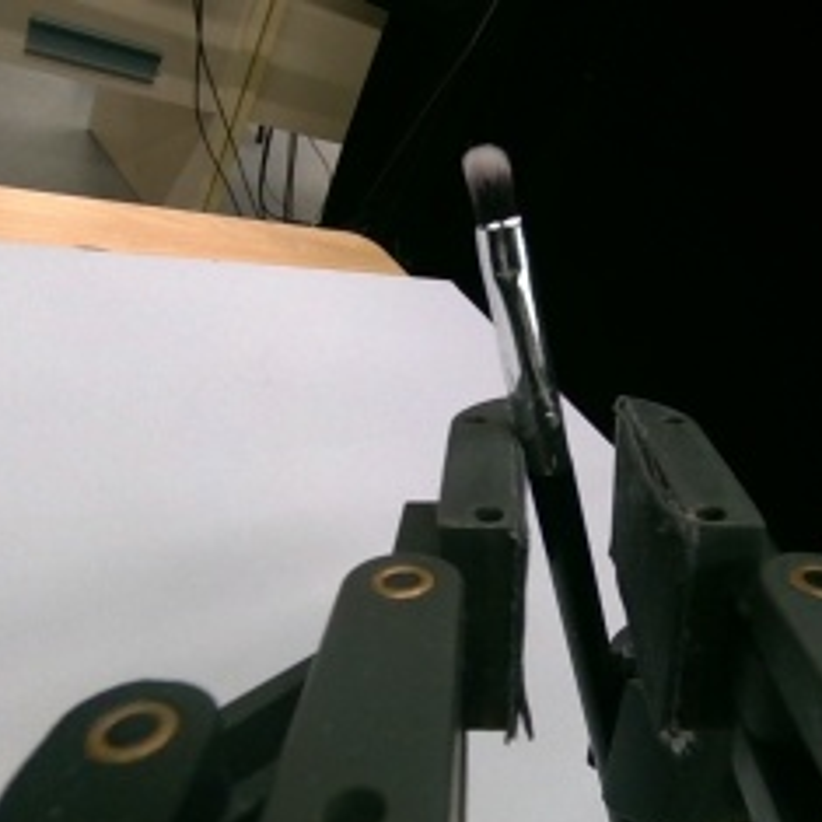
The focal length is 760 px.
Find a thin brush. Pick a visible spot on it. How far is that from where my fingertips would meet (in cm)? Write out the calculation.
Where the fingertips would meet: at (555, 471), depth: about 11.4 cm
Thin brush: at (487, 166), depth: about 9.0 cm
Ahead = object depth - fingertip depth = 9.0 - 11.4 = -2.4 cm
Right of the fingertips: about -1.0 cm
Down from the fingertips: about -3.8 cm
Total distance = sqrt(ahead^2 + right^2 + down^2) = sqrt((-2.4)^2 + (-1.0)^2 + (-3.8)^2) = 4.6 cm
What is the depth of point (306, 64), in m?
1.548
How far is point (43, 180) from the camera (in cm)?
160.6
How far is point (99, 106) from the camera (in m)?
1.859
